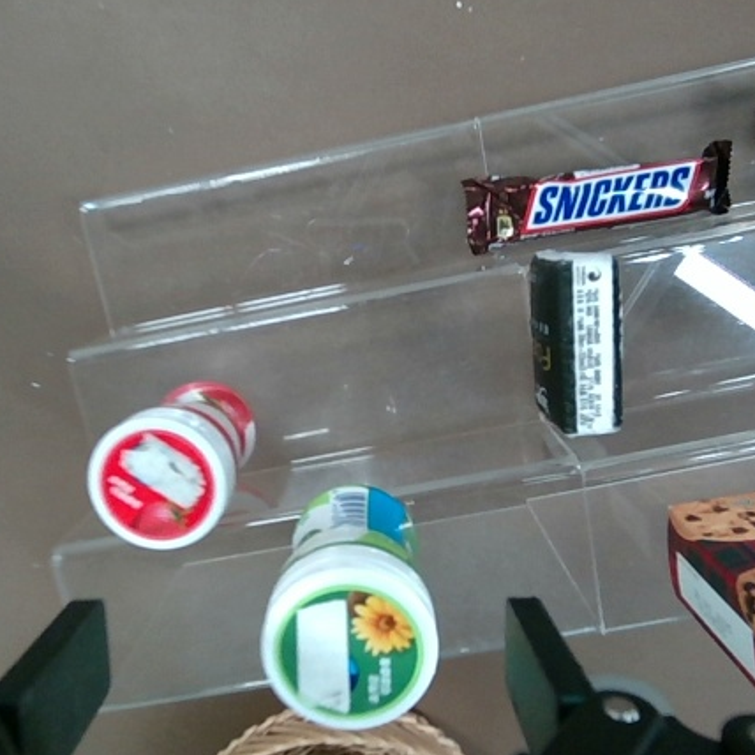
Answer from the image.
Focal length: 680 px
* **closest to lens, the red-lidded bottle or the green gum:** The green gum
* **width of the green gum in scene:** 50 mm
